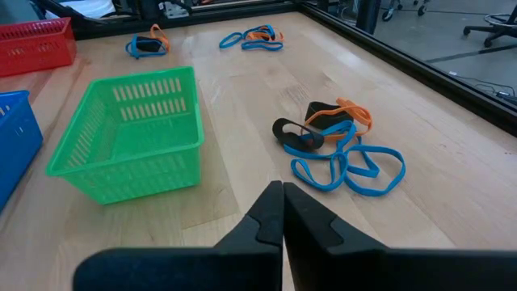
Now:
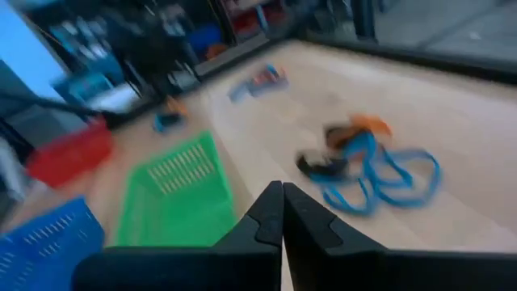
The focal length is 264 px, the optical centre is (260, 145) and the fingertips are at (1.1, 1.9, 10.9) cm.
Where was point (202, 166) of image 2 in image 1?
[174, 100]
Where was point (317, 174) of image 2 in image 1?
[292, 147]
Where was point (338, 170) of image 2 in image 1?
[313, 148]
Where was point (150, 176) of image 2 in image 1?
[114, 95]
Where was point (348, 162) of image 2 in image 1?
[324, 143]
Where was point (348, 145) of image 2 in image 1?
[327, 126]
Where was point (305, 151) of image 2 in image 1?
[284, 121]
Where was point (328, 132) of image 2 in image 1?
[310, 106]
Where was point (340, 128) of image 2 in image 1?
[324, 105]
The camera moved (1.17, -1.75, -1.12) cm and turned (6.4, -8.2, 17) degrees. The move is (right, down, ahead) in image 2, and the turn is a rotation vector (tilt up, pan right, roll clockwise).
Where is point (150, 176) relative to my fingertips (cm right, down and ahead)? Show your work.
Same point in image 1: (114, 95)
Lens distortion: small
Corrected for the turn = (114, 95) rotated by (-6.4, 8.2, -17) degrees = (157, 163)
Parallax in y = 163 - 176 = -13 px
Pixels from centre = 163 - 145 = 18 px
Depth = (focal length * move down - pixels from centre * move ahead) / parallax = (264 * (-1.75) - 18 * (-1.12)) / (-13) = (-462 - (-20.16)) / (-13) = -441.84 / (-13) = 34.0 cm
Right of the camera = (x - centre x) * depth / focal length = (150 - 260) * 34.0 / 264 = -14.2 cm
Down from the camera = (y - centre y) * depth / focal length = (176 - 145) * 34.0 / 264 = 4.0 cm
Offset = (right, down, depth) - fingertips = (-14.2, 4.0, 34.0) - (1.1, 1.9, 10.9) = (-15.3, 2.1, 23.1) cm
Between the fingers? no
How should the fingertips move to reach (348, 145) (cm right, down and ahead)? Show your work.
Same point in image 1: (327, 126)
Lens distortion: small
Corrected for the turn = (327, 126) rotated by (-6.4, 8.2, -17) degrees = (363, 130)
Parallax in x = 363 - 348 = 15 px
Pixels from centre = 363 - 260 = 103 px
Depth = (focal length * move right - pixels from centre * move ahead) / parallax = (264 * 1.17 - 103 * (-1.12)) / 15 = (308.88 - (-115.36)) / 15 = 424.24 / 15 = 28.3 cm
Right of the camera = (x - centre x) * depth / focal length = (348 - 260) * 28.3 / 264 = 9.4 cm
Down from the camera = (y - centre y) * depth / focal length = (145 - 145) * 28.3 / 264 = 0.0 cm
Offset = (right, down, depth) - fingertips = (9.4, 0.0, 28.3) - (1.1, 1.9, 10.9) = (8.3, -1.9, 17.4) cm
Between the fingers? no
